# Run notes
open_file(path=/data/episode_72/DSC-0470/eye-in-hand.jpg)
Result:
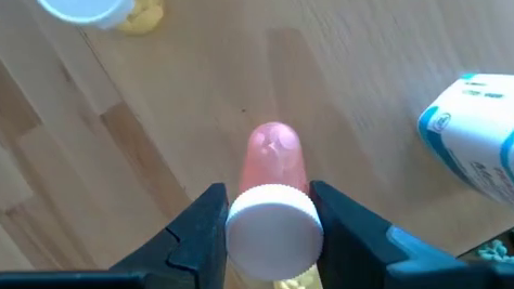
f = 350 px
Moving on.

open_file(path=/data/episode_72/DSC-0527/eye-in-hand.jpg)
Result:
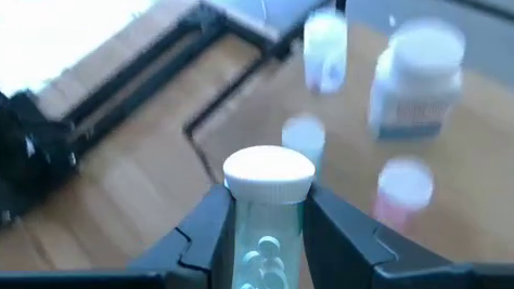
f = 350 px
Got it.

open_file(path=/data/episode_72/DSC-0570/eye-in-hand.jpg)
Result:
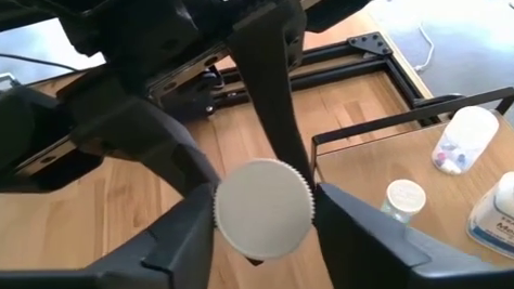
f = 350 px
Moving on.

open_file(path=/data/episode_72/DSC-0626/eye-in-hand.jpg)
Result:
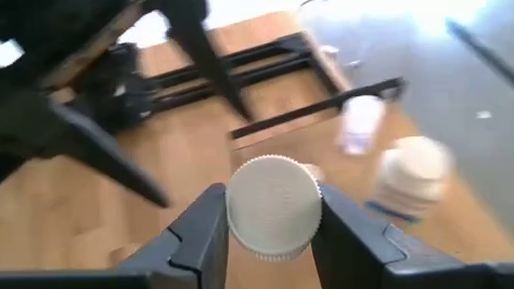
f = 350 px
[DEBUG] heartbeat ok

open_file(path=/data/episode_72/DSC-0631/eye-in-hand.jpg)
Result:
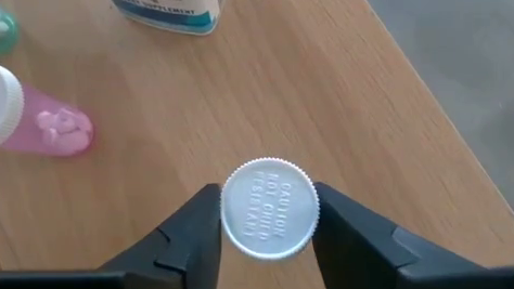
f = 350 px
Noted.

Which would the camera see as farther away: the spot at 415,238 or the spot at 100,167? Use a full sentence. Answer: Comparing the spot at 415,238 with the spot at 100,167, the object at greater depth is the spot at 100,167.
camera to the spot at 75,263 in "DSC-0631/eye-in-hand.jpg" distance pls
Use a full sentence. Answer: The range from the camera to the spot at 75,263 in "DSC-0631/eye-in-hand.jpg" is 147 millimeters.
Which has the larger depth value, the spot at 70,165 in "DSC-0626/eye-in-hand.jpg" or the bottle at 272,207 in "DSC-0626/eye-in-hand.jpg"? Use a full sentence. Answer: Between the spot at 70,165 in "DSC-0626/eye-in-hand.jpg" and the bottle at 272,207 in "DSC-0626/eye-in-hand.jpg", the one lying at greater depth is the spot at 70,165 in "DSC-0626/eye-in-hand.jpg".
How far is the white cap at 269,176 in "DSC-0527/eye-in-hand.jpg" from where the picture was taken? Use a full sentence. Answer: The camera sees the white cap at 269,176 in "DSC-0527/eye-in-hand.jpg" at a depth of 98 millimeters.
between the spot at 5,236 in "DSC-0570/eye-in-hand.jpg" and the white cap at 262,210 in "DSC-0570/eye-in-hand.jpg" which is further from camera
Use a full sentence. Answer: Checking the spot at 5,236 in "DSC-0570/eye-in-hand.jpg" against the white cap at 262,210 in "DSC-0570/eye-in-hand.jpg", the farther from the camera turns out to be the spot at 5,236 in "DSC-0570/eye-in-hand.jpg".
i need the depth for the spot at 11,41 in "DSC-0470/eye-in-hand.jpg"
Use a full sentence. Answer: From the lens, the spot at 11,41 in "DSC-0470/eye-in-hand.jpg" is about 270 millimeters away.
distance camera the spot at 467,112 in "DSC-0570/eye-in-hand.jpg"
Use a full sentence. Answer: Along the camera's viewing axis, the spot at 467,112 in "DSC-0570/eye-in-hand.jpg" is 294 millimeters out.
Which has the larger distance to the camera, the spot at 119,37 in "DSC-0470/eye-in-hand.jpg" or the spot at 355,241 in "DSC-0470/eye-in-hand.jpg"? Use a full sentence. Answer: When the spot at 119,37 in "DSC-0470/eye-in-hand.jpg" and the spot at 355,241 in "DSC-0470/eye-in-hand.jpg" are compared by camera distance, the farther is the spot at 119,37 in "DSC-0470/eye-in-hand.jpg".
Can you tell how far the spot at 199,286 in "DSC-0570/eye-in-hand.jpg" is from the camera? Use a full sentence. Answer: The estimated depth of the spot at 199,286 in "DSC-0570/eye-in-hand.jpg" from the camera is 80 millimeters.
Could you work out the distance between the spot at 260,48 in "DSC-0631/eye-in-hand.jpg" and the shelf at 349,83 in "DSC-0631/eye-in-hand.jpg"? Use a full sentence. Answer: The direct distance between the spot at 260,48 in "DSC-0631/eye-in-hand.jpg" and the shelf at 349,83 in "DSC-0631/eye-in-hand.jpg" works out to 43 millimeters.
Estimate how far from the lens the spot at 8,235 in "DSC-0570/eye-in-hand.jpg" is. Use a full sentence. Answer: The camera sees the spot at 8,235 in "DSC-0570/eye-in-hand.jpg" at a depth of 487 millimeters.
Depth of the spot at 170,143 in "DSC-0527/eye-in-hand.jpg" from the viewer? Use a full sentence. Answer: From where the picture was taken, the spot at 170,143 in "DSC-0527/eye-in-hand.jpg" is about 477 millimeters away.
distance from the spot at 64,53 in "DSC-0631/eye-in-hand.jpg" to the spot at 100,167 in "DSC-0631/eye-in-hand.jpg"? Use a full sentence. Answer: Taking depth into account, the spot at 64,53 in "DSC-0631/eye-in-hand.jpg" and the spot at 100,167 in "DSC-0631/eye-in-hand.jpg" are 56 millimeters apart.
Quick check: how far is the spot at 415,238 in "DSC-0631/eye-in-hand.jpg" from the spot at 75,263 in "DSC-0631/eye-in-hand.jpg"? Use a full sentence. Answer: As the crow flies, the spot at 415,238 in "DSC-0631/eye-in-hand.jpg" to the spot at 75,263 in "DSC-0631/eye-in-hand.jpg" is 137 millimeters.
